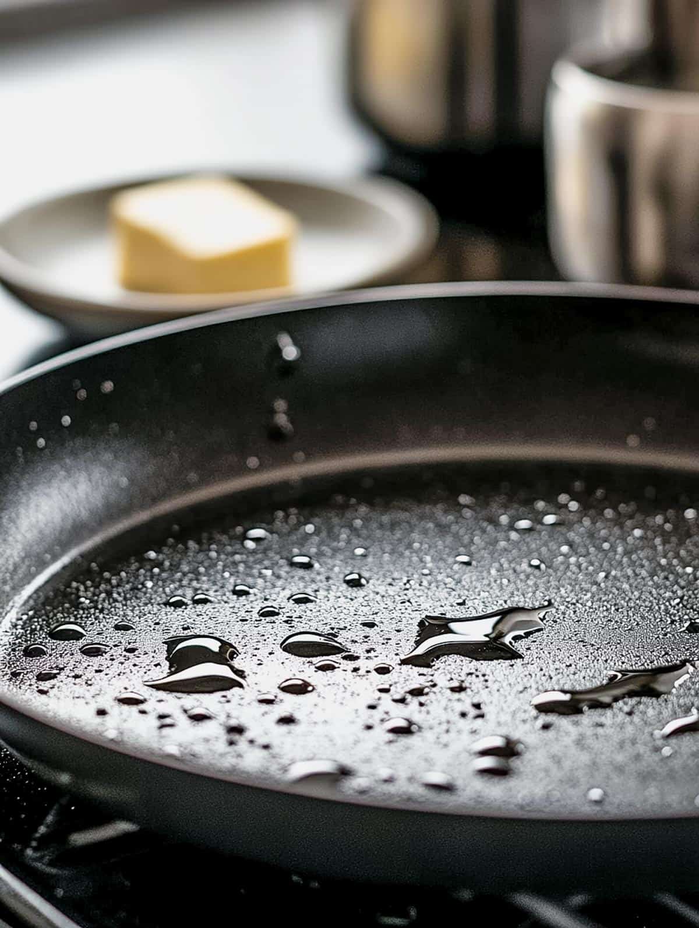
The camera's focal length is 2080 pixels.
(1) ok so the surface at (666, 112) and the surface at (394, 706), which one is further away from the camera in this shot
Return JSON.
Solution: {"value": "surface at (666, 112)"}
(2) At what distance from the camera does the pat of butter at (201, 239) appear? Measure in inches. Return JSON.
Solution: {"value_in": 32.0}
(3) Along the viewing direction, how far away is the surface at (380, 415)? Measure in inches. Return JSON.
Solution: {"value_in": 28.0}
